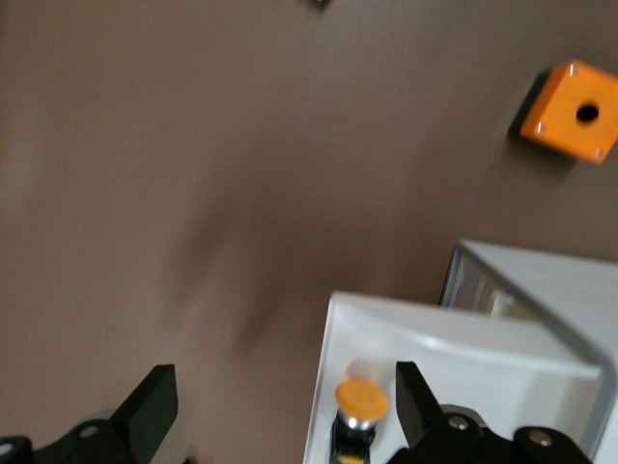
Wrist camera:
| the spot at pixel column 84, row 58 distance to camera | 44.9 centimeters |
| the spot at pixel column 523, row 367 z-depth | 25.3 centimeters |
| nearer item, the spot at pixel column 449, row 145 vs the spot at pixel column 110, row 281 | the spot at pixel column 449, row 145 |
| the spot at pixel column 260, row 279 depth from viewpoint | 51.0 centimeters |
